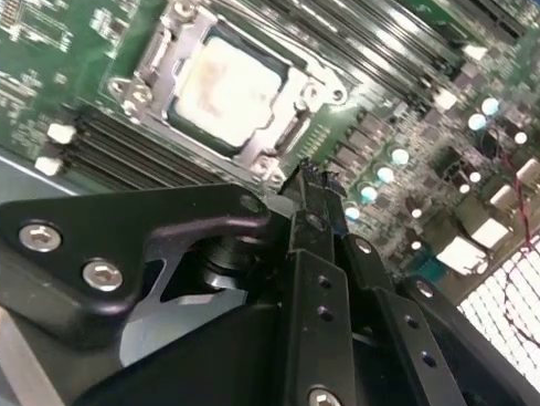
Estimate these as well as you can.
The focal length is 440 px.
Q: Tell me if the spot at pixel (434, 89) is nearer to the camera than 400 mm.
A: Yep
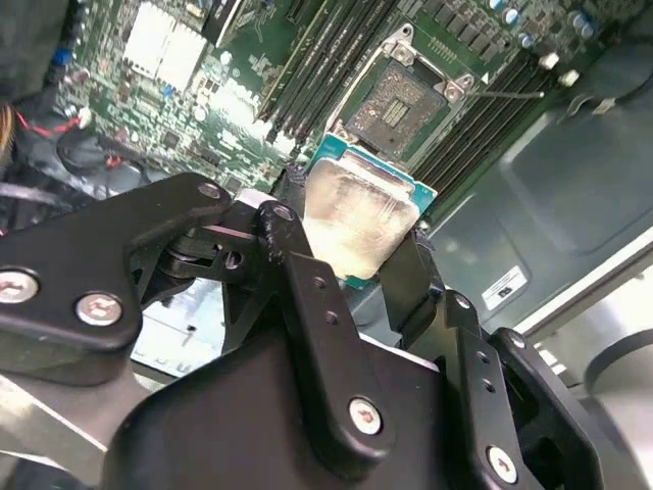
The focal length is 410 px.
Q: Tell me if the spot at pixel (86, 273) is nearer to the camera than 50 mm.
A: Nope
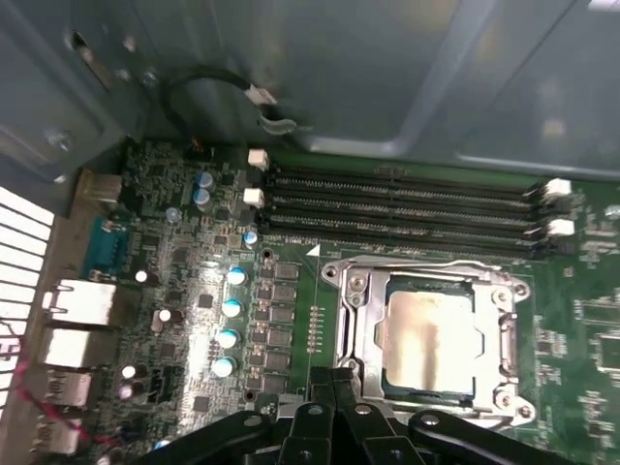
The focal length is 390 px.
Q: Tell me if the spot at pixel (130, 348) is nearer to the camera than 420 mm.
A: Yep
